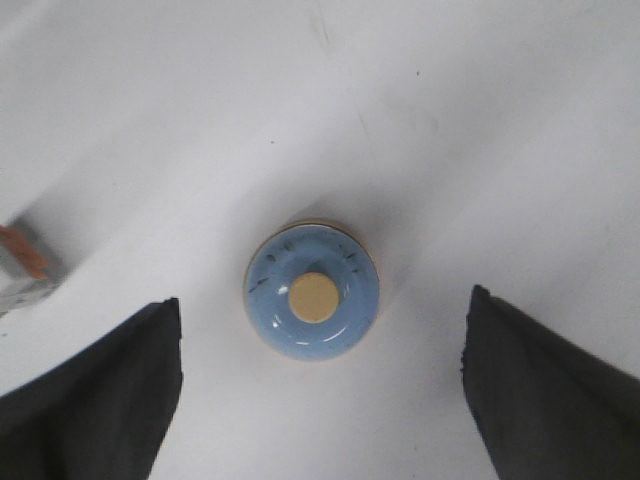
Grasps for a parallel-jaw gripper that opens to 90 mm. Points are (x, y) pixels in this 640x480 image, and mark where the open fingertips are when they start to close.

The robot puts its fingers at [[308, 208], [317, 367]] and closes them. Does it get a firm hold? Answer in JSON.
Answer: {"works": true}

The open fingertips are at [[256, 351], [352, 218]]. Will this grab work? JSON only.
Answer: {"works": true}

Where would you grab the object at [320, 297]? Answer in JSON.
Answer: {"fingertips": [[225, 277], [397, 297]]}

